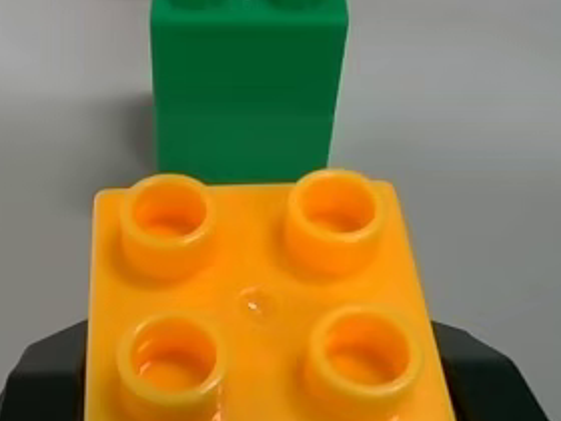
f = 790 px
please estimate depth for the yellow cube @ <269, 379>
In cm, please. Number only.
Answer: 7.0
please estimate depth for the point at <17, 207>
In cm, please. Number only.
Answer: 14.1
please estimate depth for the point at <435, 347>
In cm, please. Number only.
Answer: 7.5
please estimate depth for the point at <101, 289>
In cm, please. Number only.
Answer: 7.6
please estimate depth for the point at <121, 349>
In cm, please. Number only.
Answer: 6.6
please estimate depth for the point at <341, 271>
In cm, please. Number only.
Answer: 7.8
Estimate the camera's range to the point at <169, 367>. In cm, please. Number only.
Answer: 7.0
